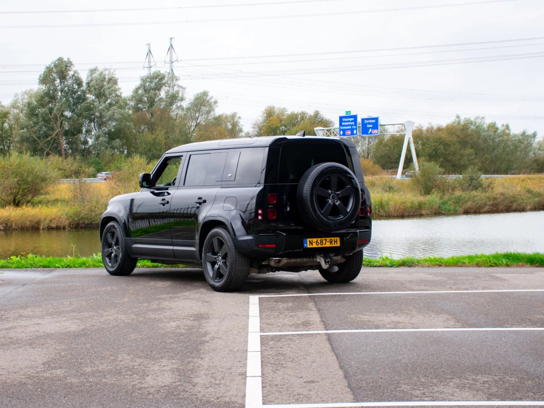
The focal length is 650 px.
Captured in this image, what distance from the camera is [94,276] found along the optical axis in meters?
10.7

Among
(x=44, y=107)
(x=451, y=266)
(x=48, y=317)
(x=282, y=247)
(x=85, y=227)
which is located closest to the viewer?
(x=48, y=317)

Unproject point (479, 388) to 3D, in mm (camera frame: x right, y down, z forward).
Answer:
(1435, 1277, 4564)

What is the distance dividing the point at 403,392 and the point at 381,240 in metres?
20.1

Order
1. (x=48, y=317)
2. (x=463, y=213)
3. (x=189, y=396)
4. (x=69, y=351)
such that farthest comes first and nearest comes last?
(x=463, y=213) > (x=48, y=317) > (x=69, y=351) > (x=189, y=396)

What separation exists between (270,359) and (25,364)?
77.1 inches

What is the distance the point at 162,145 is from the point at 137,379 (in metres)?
52.2

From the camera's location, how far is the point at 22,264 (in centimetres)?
1218

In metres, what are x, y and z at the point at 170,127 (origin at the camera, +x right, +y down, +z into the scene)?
(-10.39, -7.82, 66.16)

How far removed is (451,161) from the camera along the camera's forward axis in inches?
3133

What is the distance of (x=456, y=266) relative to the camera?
491 inches

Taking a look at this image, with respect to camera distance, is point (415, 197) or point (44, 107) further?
point (44, 107)

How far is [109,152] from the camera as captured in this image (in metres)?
61.4

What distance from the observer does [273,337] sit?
20.0 ft

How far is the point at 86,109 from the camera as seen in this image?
208 feet

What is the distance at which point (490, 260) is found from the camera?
12.7 metres

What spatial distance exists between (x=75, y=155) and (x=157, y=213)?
52647 mm

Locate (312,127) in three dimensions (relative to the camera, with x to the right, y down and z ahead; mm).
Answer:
(4869, -9242, 78703)

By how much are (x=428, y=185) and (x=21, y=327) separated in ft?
126

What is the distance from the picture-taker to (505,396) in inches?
174

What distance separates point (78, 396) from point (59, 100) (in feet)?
206

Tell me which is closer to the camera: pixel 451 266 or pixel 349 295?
pixel 349 295

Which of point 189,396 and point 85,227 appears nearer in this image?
point 189,396
